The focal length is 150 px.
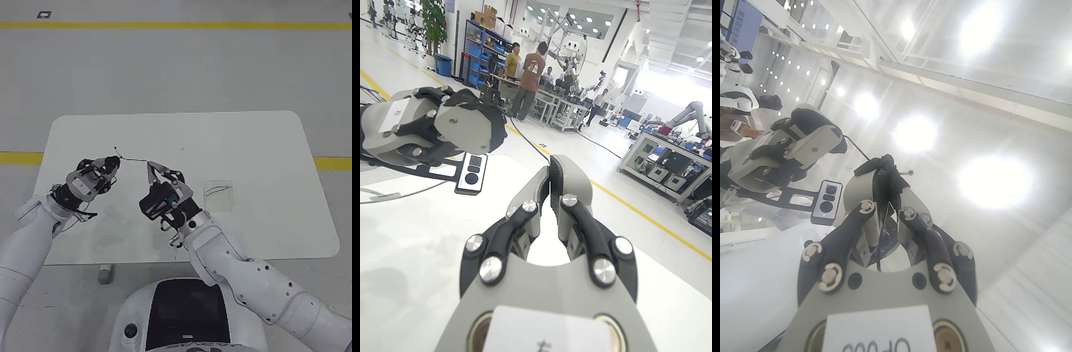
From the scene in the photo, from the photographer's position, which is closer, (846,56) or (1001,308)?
(1001,308)

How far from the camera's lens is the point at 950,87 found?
3428 mm

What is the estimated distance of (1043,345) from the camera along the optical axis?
2.771m

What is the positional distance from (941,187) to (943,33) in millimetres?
3760

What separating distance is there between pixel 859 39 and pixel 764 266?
20.964ft

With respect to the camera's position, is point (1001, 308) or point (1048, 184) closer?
point (1048, 184)

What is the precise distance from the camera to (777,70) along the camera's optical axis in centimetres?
564.3

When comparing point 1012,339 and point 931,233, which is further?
point 1012,339

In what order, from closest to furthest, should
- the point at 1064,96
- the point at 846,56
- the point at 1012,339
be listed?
1. the point at 1064,96
2. the point at 1012,339
3. the point at 846,56

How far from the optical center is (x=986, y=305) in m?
3.474

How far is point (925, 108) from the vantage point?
389.9 centimetres

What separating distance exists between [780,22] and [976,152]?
7.045 meters

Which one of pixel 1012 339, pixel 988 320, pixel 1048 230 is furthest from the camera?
pixel 988 320

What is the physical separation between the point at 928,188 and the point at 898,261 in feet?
6.622

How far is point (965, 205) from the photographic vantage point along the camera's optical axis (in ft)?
10.953

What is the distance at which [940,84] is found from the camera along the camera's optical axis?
3.621 m

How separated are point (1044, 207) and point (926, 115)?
3024mm

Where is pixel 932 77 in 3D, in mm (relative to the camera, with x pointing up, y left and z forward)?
(2416, -882, 3650)

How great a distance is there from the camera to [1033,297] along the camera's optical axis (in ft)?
9.717

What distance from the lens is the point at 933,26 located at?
3819mm

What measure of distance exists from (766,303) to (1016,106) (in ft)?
11.809

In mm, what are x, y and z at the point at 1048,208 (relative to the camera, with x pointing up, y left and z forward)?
(-562, -2608, 2659)

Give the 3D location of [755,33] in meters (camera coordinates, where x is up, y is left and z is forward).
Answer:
(4.302, 4.249, 4.289)
